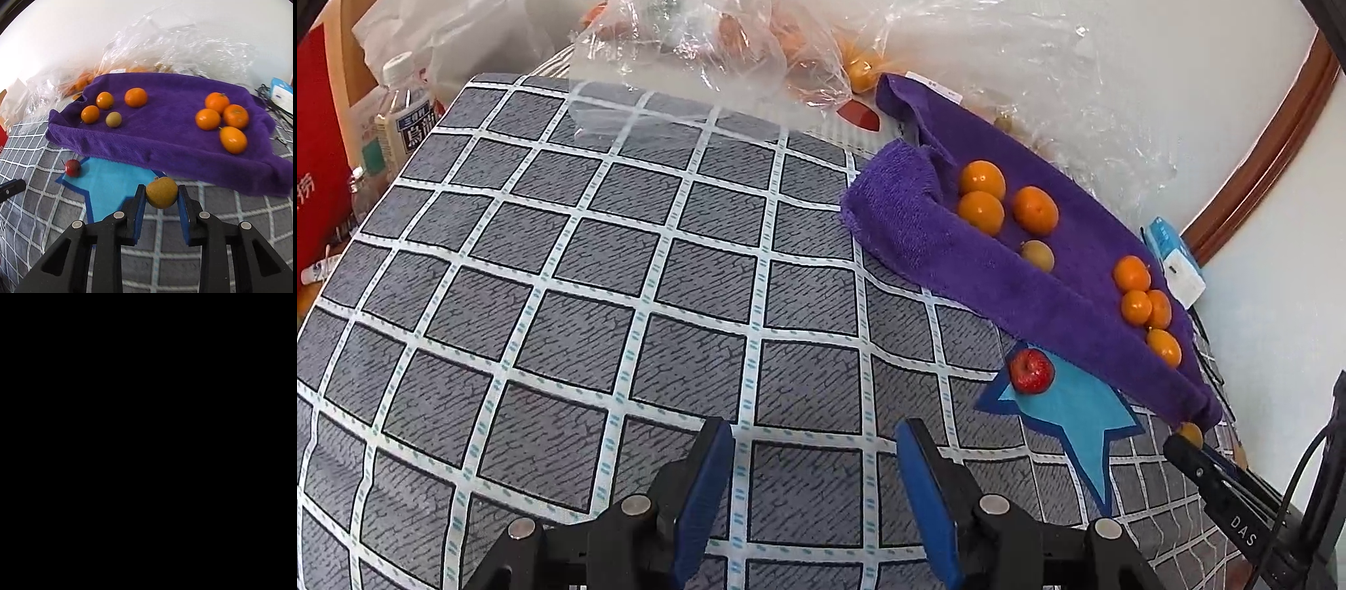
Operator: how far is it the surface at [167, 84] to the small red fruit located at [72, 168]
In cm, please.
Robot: 24.2 cm.
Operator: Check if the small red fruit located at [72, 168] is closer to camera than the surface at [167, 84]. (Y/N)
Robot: Y.
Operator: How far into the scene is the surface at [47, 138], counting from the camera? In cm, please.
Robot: 21.0 cm.
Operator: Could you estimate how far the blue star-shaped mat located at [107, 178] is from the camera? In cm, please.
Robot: 16.1 cm.
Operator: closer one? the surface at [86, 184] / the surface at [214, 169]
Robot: The surface at [214, 169].
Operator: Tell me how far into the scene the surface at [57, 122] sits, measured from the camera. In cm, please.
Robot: 20.0 cm.
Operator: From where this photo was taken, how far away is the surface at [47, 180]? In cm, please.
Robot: 16.7 cm.
